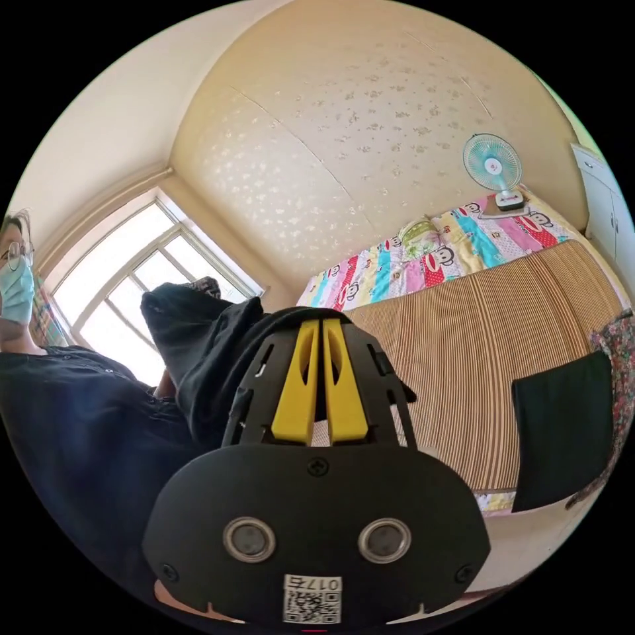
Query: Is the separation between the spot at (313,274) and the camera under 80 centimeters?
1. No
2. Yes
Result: 1. No
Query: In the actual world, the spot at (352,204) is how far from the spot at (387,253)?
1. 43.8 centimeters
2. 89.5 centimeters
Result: 1. 43.8 centimeters
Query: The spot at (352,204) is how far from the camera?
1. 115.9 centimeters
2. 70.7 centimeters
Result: 1. 115.9 centimeters
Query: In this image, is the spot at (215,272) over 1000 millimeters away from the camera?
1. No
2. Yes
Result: 2. Yes
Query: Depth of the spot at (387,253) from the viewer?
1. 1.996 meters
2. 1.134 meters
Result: 2. 1.134 meters
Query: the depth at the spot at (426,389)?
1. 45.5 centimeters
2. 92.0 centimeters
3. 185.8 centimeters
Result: 1. 45.5 centimeters
